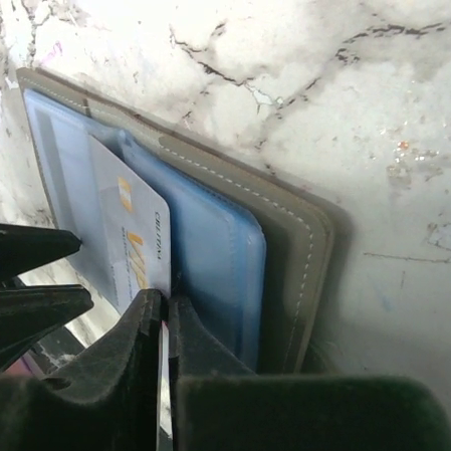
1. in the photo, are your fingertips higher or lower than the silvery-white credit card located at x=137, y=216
The fingertips are lower in the photo.
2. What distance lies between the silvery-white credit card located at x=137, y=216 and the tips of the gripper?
The silvery-white credit card located at x=137, y=216 is 3.0 centimeters away.
